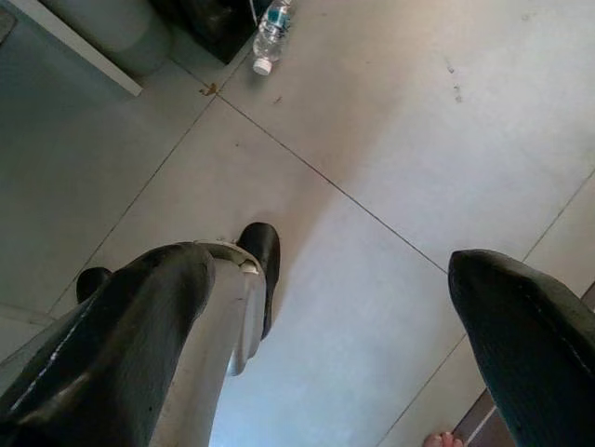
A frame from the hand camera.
What's the depth to the spot at x=448, y=386, in inches?
Estimated at 24.7 inches.
The spot at x=221, y=155 to the spot at x=387, y=126, how far, in inches?
Close to 11.1 inches.
Depth of the spot at x=558, y=165 from the viewer, in inches?
About 24.5 inches.
Quick one: depth of the spot at x=414, y=276, in inches?
It's about 24.4 inches away.
What's the as-the-crow-flies distance from the spot at x=448, y=386 to the spot at x=558, y=165, in inches?
I'd say 16.4 inches.
the camera and the spot at x=387, y=126 less than 60 inches apart?
yes
